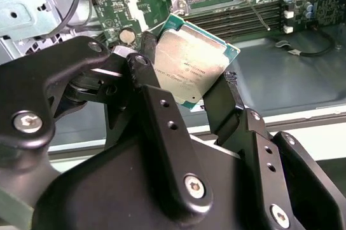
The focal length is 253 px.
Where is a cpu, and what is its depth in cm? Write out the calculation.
Pixel: (189, 63)
Edge pixels: (156, 47), (216, 80)
Size in the image = sqrt((216 - 156)^2 + (80 - 47)^2) = 68 px
Physical size: about 4.1 cm
Distance from the camera = focal length * physical size / size in the image = 253 * 4.1 / 68 = 15.3 cm
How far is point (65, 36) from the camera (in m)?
0.350
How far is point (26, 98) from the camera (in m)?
0.068
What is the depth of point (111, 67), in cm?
11.0
